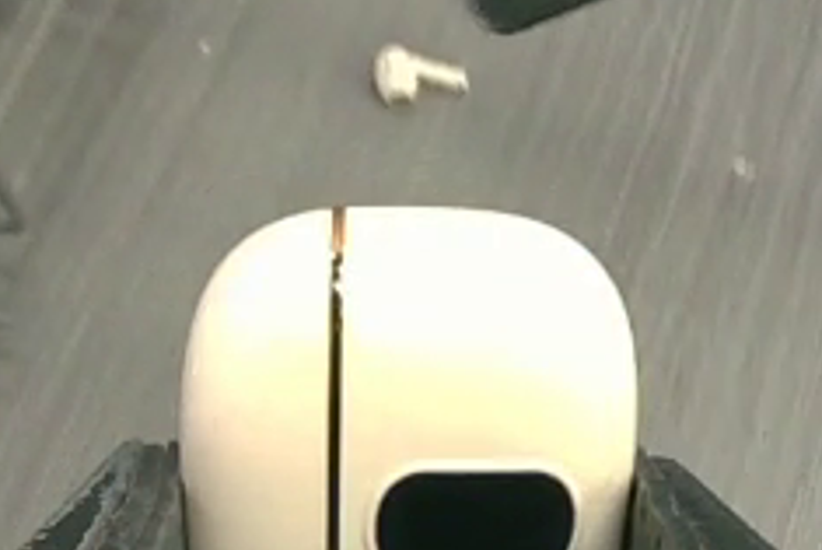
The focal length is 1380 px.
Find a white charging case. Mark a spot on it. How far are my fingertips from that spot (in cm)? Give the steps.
Where the fingertips would meet: pixel (409, 481), depth ≈ 14.9 cm
White charging case: pixel (411, 376), depth ≈ 12.4 cm
Forward = object depth − fingertip depth = 12.4 − 14.9 = -2.5 cm
Right of the fingertips ≈ 0.1 cm
Down from the fingertips ≈ -1.2 cm
Distance = √(forward² + right² + down²) = √((-2.5)² + 0.1² + (-1.2)²) = 2.8 cm
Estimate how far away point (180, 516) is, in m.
0.129
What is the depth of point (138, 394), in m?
0.434
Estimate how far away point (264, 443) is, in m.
0.125
